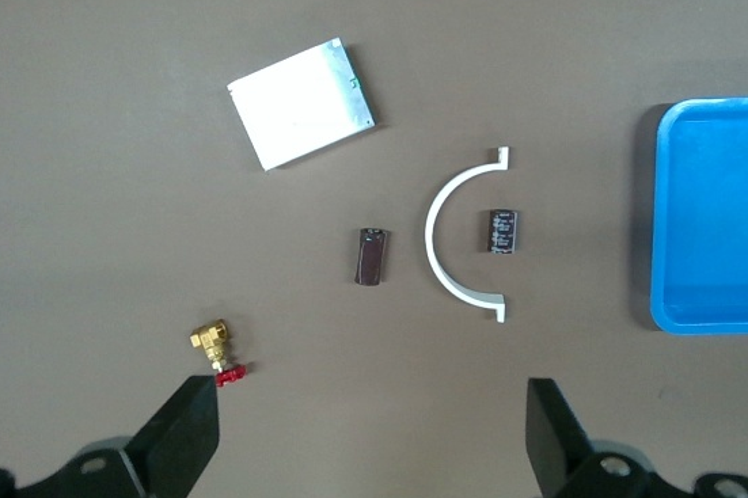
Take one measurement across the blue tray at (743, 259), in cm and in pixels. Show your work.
True size ~ 26.1 cm
Edge pixels: (742, 98), (742, 331)
Apparent size = 331 - 98 = 233 px
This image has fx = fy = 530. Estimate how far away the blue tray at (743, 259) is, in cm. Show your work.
Distance from the camera = focal length * true size / apparent size = 530 * 26.1 / 233 = 59.4 cm
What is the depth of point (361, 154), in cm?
60.1
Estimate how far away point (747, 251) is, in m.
0.605
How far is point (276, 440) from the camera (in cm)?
66.0
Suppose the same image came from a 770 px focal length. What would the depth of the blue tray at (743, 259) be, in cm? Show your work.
Distance from the camera = focal length * true size / apparent size = 770 * 26.1 / 233 = 86.3 cm
